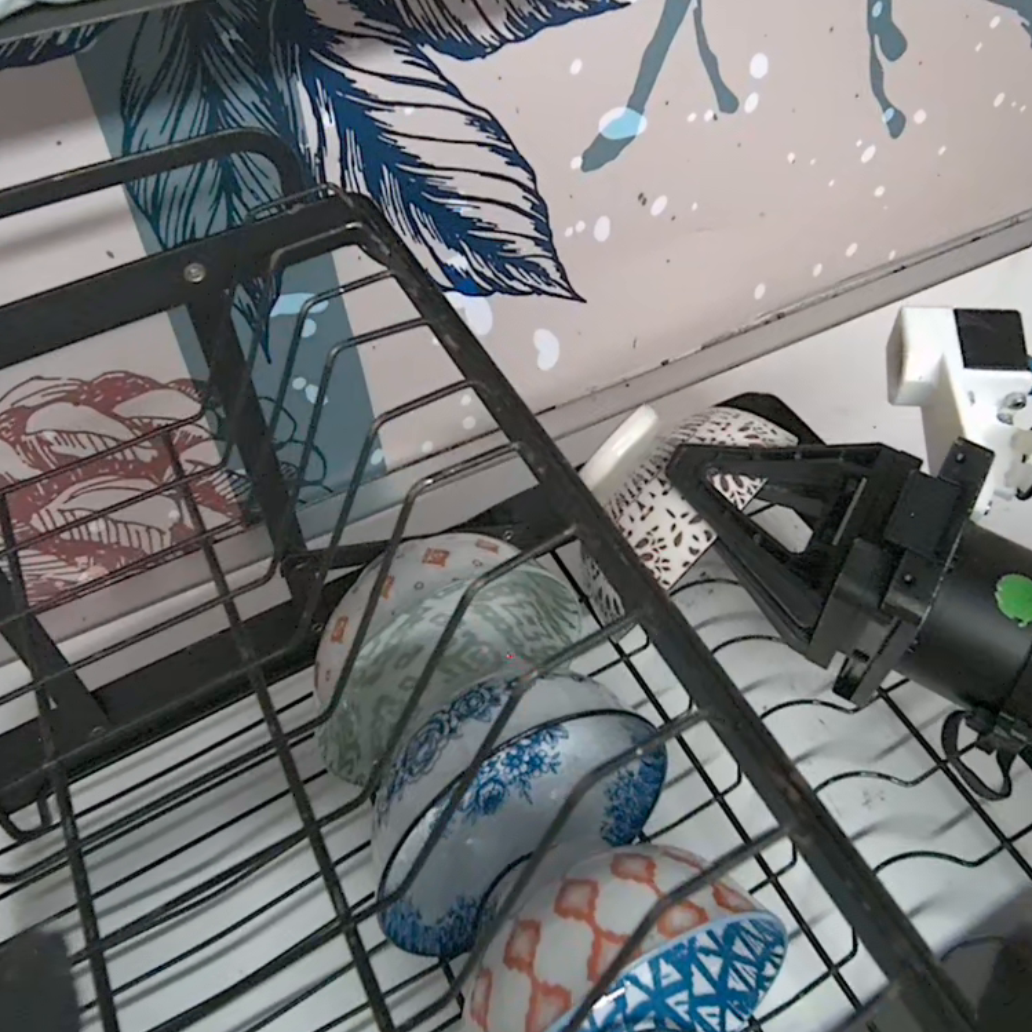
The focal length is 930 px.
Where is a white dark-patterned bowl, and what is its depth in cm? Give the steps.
Pixel: (565, 787)
Edge pixels: (381, 875), (632, 711)
Size in the image = √((632 − 381)² + (875 − 711)²) = 300 px
Real size ≈ 9.8 cm
Distance = focal length × real size / size in the image = 930 × 9.8 / 300 = 30.4 cm
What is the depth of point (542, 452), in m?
0.216
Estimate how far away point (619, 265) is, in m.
0.564
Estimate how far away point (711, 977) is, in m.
0.282
